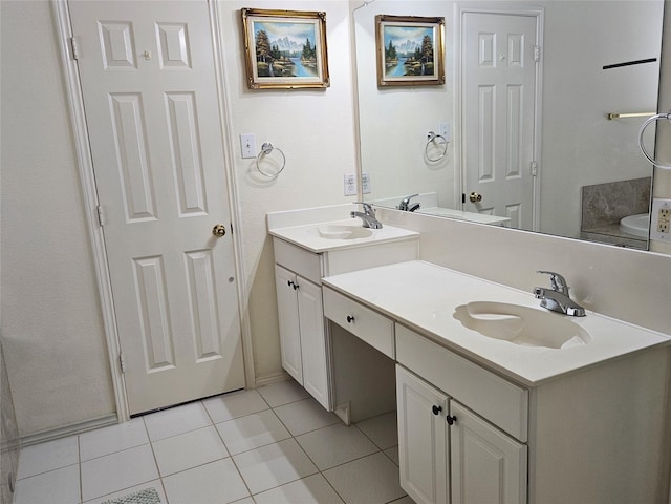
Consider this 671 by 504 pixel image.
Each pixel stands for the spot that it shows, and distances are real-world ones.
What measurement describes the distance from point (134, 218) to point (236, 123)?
709 mm

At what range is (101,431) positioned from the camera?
2.71 meters

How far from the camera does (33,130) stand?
7.86ft

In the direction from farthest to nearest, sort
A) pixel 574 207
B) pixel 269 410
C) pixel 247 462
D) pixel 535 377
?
pixel 269 410
pixel 247 462
pixel 574 207
pixel 535 377

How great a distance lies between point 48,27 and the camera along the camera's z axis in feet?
7.72

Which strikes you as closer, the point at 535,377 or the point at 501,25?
the point at 535,377

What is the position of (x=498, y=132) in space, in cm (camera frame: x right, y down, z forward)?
(63, -46, 207)

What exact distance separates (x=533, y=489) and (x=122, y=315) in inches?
82.6

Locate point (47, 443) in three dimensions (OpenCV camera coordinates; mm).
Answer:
(-1418, 943, 2625)

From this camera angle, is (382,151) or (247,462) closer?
(247,462)

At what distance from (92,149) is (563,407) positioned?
89.0 inches

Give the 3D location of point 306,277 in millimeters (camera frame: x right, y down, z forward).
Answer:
(-138, 123, 2557)

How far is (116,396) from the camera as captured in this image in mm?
2744

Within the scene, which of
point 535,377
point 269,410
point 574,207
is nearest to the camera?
point 535,377

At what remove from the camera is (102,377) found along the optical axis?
8.89 feet

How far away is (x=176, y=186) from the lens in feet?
8.90

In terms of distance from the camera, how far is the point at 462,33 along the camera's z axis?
2.22 meters

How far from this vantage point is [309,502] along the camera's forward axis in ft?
6.81

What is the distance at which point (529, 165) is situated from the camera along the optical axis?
1925 mm

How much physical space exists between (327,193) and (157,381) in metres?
1.37

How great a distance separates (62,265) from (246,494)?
1370mm

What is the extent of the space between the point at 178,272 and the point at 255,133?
2.72ft

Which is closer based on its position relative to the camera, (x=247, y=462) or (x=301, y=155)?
(x=247, y=462)
